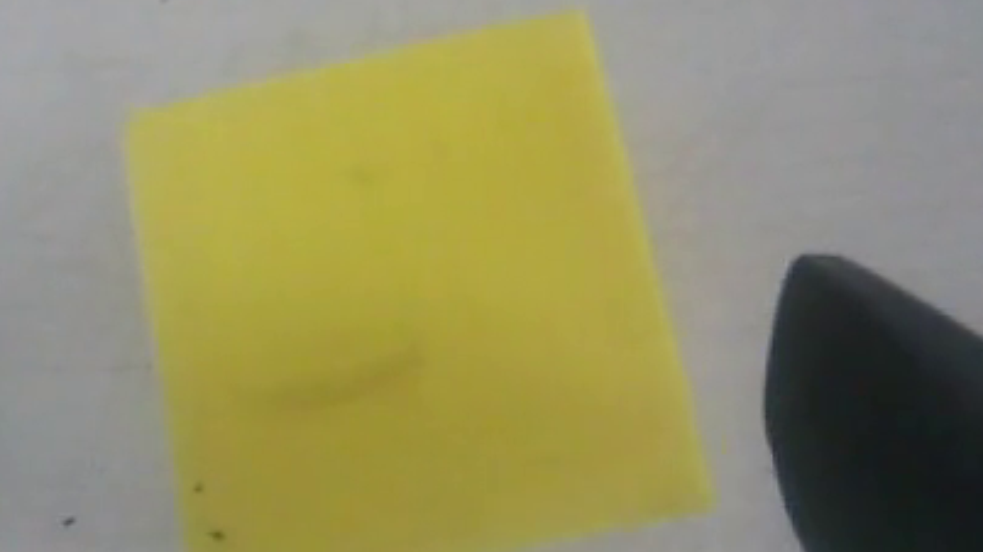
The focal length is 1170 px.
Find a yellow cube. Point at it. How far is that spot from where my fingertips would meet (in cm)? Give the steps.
Where the fingertips would meet: at (349, 402), depth ≈ 12.1 cm
Yellow cube: at (421, 357), depth ≈ 14.3 cm
Forward = object depth - fingertip depth = 14.3 - 12.1 = 2.2 cm
Right of the fingertips ≈ 0.9 cm
Down from the fingertips ≈ 0.0 cm
Straight-line distance = √(forward² + right² + down²) = √(2.2² + 0.9² + 0.0²) = 2.4 cm
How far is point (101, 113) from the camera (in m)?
0.217
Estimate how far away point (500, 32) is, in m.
0.154
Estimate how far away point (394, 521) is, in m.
0.138
